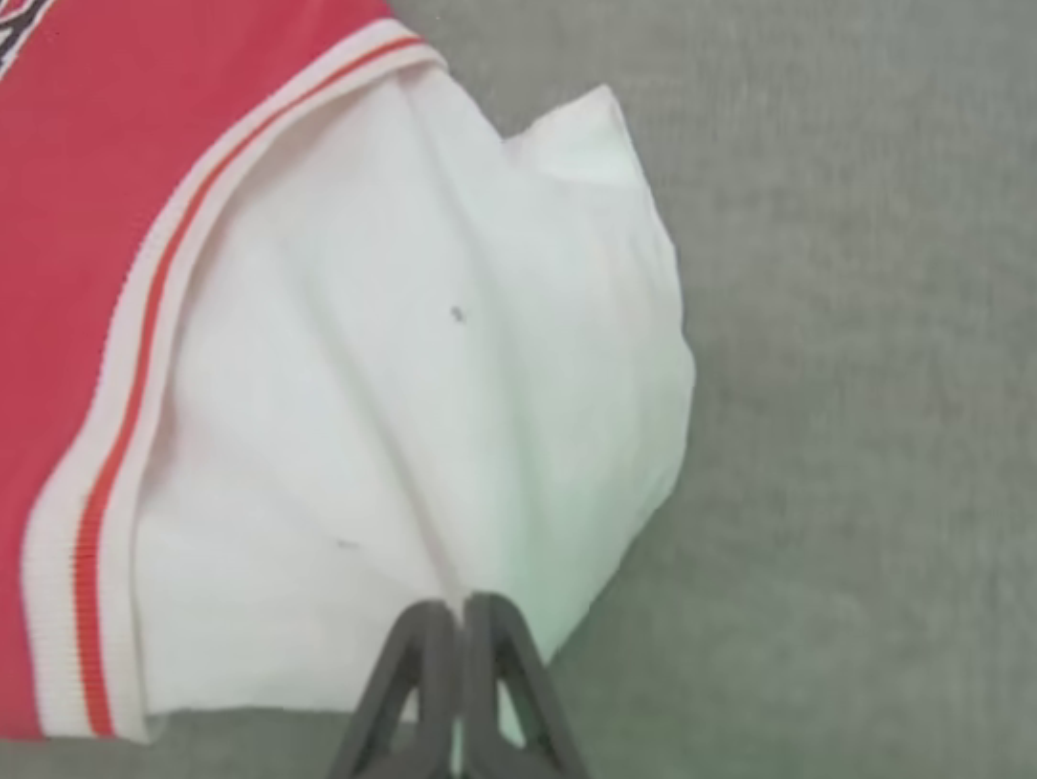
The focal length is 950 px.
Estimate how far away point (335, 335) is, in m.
0.142
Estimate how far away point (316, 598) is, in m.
0.132
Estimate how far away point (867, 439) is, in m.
0.170
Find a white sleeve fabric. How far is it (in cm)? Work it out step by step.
Location: (431, 355)
Endpoints: (168, 395), (690, 378)
Size in pixels = sqrt((690 - 168)**2 + (395 - 378)**2) = 522 px
Real size ~ 8.0 cm
Depth = focal length * real size / size in pixels = 950 * 8.0 / 522 = 14.6 cm
